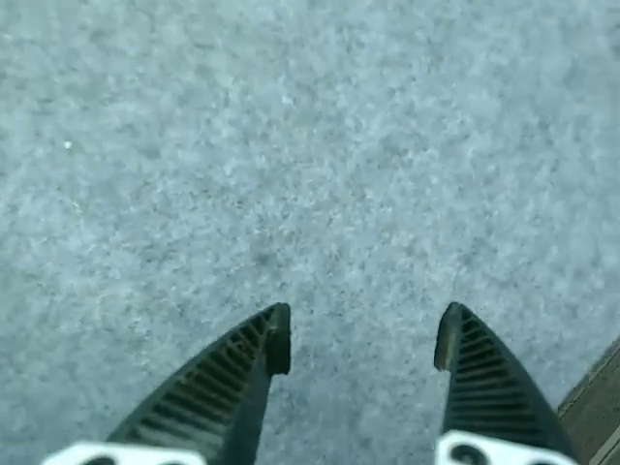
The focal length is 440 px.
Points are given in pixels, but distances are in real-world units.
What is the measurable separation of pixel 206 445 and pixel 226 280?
0.062 m

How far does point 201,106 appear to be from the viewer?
5.31 inches

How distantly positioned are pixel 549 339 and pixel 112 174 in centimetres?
15.9

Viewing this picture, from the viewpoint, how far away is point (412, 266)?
0.149 meters

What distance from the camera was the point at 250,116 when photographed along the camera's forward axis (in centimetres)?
13.8

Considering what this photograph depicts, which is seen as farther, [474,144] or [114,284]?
[474,144]

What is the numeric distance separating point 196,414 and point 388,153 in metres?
0.100

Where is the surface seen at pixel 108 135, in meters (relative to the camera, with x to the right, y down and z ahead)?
(-0.062, -0.029, 0.129)

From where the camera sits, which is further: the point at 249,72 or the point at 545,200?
the point at 545,200

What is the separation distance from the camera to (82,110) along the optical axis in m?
0.127

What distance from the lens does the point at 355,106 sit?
5.73 inches

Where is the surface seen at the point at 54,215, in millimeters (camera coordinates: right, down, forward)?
(-76, -5, 125)

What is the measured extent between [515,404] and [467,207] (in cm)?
8.1

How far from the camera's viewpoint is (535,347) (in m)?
0.160

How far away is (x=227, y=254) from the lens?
136 mm

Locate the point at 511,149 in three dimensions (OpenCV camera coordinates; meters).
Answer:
(0.068, -0.030, 0.158)

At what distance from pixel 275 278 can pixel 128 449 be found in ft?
0.232

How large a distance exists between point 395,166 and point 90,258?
0.099 metres

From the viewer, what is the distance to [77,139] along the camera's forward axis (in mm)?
127

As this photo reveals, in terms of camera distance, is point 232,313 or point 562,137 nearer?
point 232,313

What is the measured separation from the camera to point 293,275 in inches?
5.52
